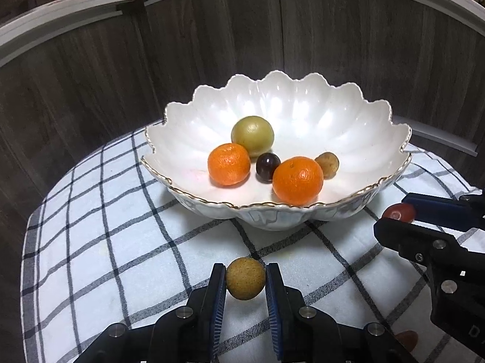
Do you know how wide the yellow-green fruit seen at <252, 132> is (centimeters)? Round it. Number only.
5
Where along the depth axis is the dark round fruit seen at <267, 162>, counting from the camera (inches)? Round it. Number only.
9
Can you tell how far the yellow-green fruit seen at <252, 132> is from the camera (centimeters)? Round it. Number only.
23
